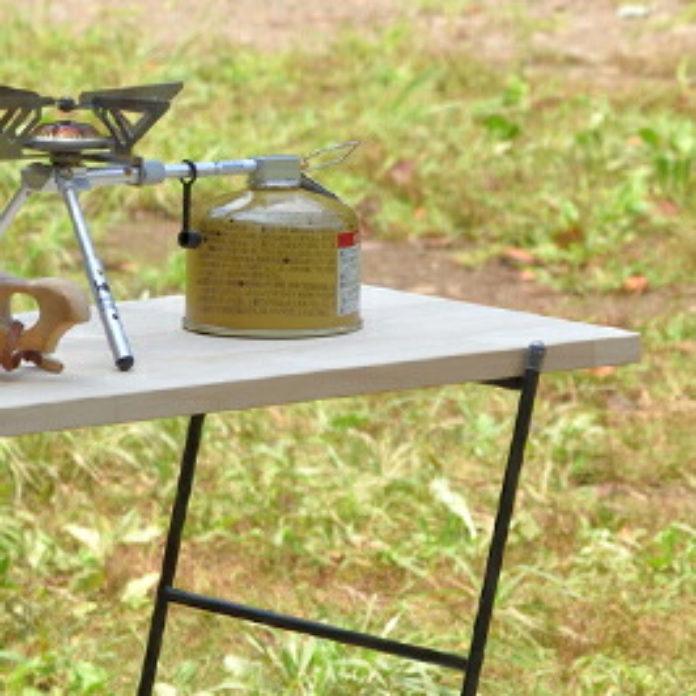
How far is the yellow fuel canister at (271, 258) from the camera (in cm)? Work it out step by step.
Opposite edges: (274, 155), (273, 339)
Actual span ≈ 15.7 cm
Span in pixels = √((274 − 273)² + (339 − 155)²) = 184 px
Focal length ≈ 5760 px
Distance = focal length × actual span ÷ span in pixels = 5760 × 15.7 ÷ 184 = 491.5 cm
